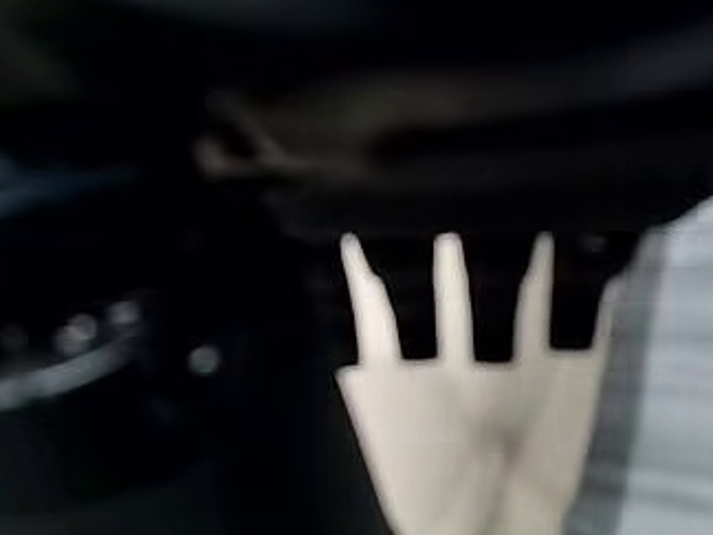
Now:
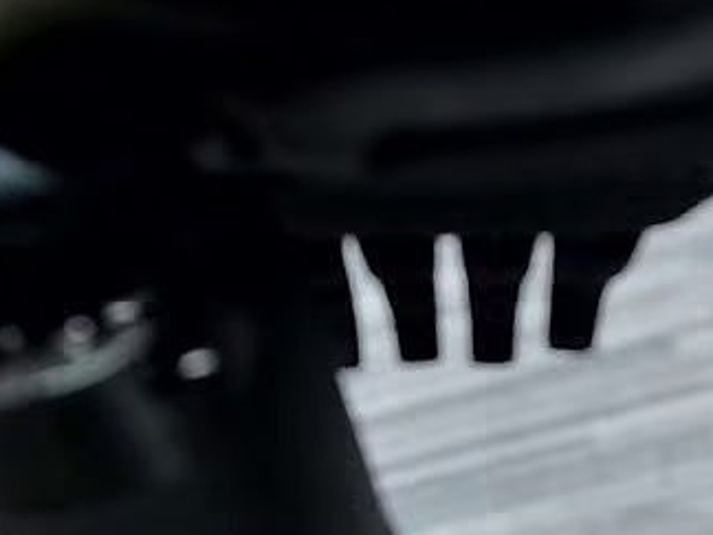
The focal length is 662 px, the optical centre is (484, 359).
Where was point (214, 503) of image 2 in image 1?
on the gripper
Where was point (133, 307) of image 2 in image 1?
on the gripper
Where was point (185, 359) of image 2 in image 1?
on the gripper
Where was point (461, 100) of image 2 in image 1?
on the gripper
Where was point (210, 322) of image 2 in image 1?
on the gripper
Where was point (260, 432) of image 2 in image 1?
on the gripper
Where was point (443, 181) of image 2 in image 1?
on the gripper
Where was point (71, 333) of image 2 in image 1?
on the gripper
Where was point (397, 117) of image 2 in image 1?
on the gripper
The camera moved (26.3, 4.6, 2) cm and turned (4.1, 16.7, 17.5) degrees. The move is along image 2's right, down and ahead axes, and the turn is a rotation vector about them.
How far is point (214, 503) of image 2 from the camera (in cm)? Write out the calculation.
In image 1: it moves with the camera, so can't triangulate
Estimated depth ~ 6.4 cm
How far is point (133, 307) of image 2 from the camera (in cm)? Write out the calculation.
In image 1: it moves with the camera, so can't triangulate
Estimated depth ~ 6.0 cm
